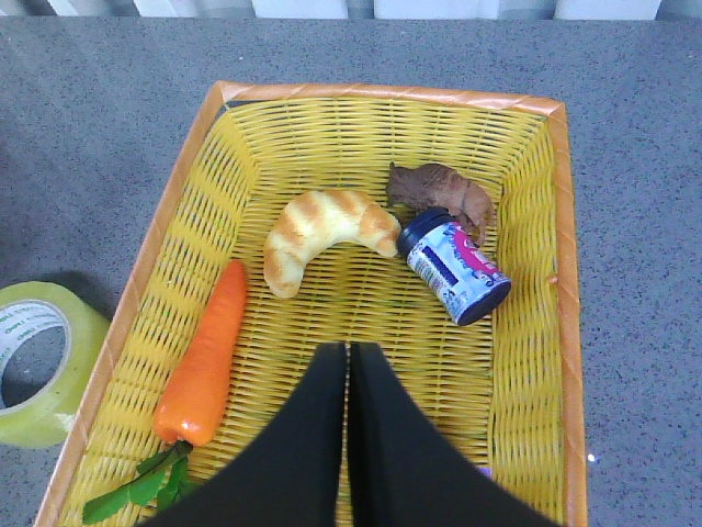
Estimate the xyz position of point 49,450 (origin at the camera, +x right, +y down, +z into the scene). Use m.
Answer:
(-0.216, 0.145, 0.396)

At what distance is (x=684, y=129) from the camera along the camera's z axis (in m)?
0.475

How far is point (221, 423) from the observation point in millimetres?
373

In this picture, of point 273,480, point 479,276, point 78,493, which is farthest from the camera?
point 479,276

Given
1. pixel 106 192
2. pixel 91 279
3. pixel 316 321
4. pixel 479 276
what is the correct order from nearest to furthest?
pixel 479 276, pixel 316 321, pixel 91 279, pixel 106 192

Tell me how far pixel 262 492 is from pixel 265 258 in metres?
0.356

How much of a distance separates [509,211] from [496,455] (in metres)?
0.185

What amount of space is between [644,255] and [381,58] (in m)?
0.307

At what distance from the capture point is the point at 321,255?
437 millimetres

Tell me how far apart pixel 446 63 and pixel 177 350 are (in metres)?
0.371

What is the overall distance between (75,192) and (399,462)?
51.4cm

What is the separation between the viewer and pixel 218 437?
0.372 meters

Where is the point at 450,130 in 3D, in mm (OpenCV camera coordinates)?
(85, -99, 446)

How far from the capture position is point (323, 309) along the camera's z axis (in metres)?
0.418

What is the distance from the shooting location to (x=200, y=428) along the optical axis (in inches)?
13.62

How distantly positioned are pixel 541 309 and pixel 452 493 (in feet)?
1.048

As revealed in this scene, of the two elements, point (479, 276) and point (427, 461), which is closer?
point (427, 461)

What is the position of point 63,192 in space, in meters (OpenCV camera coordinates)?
(-0.265, -0.054, 0.507)

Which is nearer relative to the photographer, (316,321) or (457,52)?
(316,321)

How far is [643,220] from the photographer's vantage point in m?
0.437

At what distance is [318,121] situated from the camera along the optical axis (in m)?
0.455

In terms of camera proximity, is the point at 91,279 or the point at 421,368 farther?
the point at 91,279

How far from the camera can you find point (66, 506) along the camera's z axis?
30.7 cm
